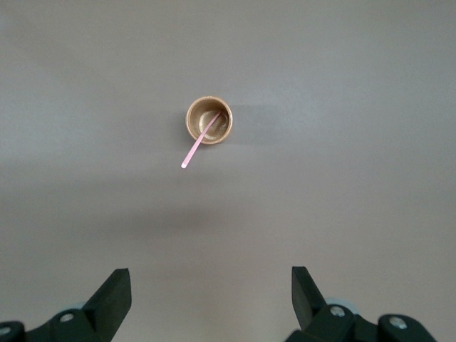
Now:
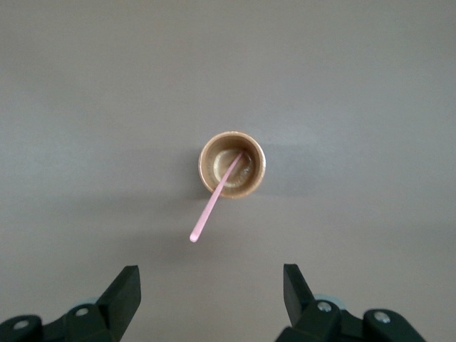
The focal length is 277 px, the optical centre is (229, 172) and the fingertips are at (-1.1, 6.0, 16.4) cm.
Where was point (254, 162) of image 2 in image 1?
[228, 119]
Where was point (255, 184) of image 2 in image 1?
[226, 133]
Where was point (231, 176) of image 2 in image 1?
[212, 130]
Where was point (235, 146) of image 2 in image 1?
[214, 108]
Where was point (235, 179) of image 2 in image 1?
[215, 133]
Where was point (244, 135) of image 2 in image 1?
[216, 98]
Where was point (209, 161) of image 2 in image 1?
[195, 120]
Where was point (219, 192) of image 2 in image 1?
[200, 140]
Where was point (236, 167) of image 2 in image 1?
[215, 123]
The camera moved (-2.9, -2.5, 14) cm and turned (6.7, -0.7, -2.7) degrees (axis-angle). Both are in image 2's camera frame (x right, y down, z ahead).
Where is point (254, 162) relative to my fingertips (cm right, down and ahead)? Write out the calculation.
Same point in image 1: (228, 119)
Lens distortion: small
Corrected for the turn = (228, 119) rotated by (-6.7, 0.7, 2.7) degrees = (233, 152)
Parallax in x = 233 - 254 = -21 px
Pixels from centre = 233 - 229 = 4 px
Depth = (focal length * move right - pixels from centre * move ahead) / parallax = (277 * (-2.9) - 4 * 14) / (-21) = (-803.3 - 56) / (-21) = -859.3 / (-21) = 40.9 cm
Right of the camera = (x - centre x) * depth / focal length = (254 - 229) * 40.9 / 277 = 3.7 cm
Down from the camera = (y - centre y) * depth / focal length = (162 - 172) * 40.9 / 277 = -1.5 cm
From the fingertips = (right, down, depth) - fingertips = (3.7, -1.5, 40.9) - (-1.1, 6.0, 16.4) = (4.8, -7.5, 24.5) cm
Would closing now pinch that exact spot? no
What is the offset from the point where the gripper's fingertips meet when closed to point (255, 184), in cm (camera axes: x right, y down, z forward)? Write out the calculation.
Same point in image 1: (226, 133)
Lens distortion: small
Corrected for the turn = (226, 133) rotated by (-6.7, 0.7, 2.7) degrees = (230, 166)
Parallax in x = 230 - 255 = -25 px
Pixels from centre = 230 - 229 = 1 px
Depth = (focal length * move right - pixels from centre * move ahead) / parallax = (277 * (-2.9) - 1 * 14) / (-25) = (-803.3 - 14) / (-25) = -817.3 / (-25) = 32.7 cm
Right of the camera = (x - centre x) * depth / focal length = (255 - 229) * 32.7 / 277 = 3.1 cm
Down from the camera = (y - centre y) * depth / focal length = (184 - 172) * 32.7 / 277 = 1.4 cm
From the fingertips = (right, down, depth) - fingertips = (3.1, 1.4, 32.7) - (-1.1, 6.0, 16.4) = (4.2, -4.6, 16.3) cm
Would closing now pinch that exact spot? no
